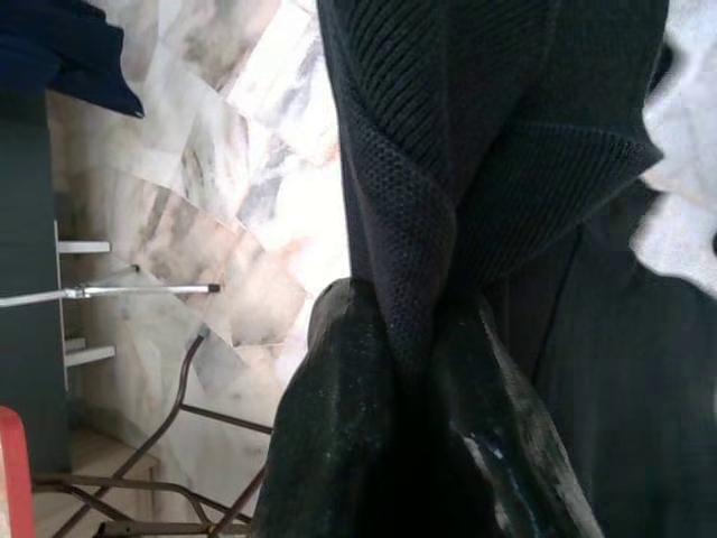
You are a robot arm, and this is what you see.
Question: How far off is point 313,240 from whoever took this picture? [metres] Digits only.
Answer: 1.046

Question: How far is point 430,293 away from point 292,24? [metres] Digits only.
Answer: 1.143

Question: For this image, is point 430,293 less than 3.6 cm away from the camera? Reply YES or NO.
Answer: NO

